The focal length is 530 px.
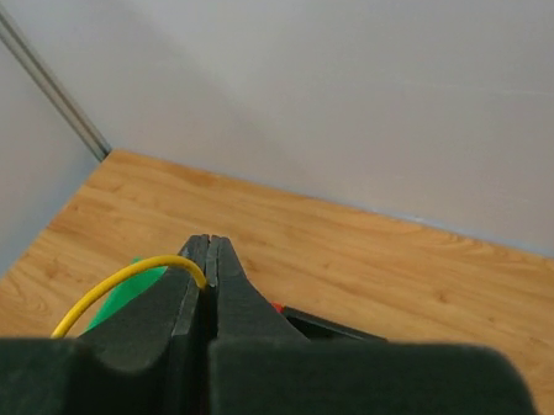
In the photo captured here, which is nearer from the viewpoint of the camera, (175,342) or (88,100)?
(175,342)

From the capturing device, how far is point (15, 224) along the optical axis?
96.7cm

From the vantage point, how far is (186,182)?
0.912 meters

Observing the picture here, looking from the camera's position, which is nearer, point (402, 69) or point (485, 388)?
point (485, 388)

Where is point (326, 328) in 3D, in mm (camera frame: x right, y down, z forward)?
(51, 129, 583)

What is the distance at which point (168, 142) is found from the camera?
2.975 feet

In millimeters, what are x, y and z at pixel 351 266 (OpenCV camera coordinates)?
(93, 75, 698)

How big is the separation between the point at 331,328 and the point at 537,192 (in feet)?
0.826

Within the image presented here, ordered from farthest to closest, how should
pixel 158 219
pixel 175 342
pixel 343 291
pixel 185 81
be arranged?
pixel 158 219 → pixel 185 81 → pixel 343 291 → pixel 175 342

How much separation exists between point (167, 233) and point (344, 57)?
44.3 centimetres

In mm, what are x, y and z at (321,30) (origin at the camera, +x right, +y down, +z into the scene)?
(44, -177, 525)

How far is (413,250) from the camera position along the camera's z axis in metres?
0.684

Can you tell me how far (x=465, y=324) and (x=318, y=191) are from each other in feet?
0.888

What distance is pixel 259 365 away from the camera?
0.108ft

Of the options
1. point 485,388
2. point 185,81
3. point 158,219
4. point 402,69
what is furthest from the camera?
point 158,219

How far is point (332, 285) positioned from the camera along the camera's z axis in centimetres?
69.0

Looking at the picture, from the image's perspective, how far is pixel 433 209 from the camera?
669 millimetres

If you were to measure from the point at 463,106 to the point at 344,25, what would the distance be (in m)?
0.136

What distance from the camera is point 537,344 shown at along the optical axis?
0.567 m

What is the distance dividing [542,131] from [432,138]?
0.108 meters

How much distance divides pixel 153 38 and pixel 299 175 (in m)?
0.278

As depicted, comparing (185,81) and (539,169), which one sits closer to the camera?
(539,169)

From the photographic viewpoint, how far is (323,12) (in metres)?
0.506
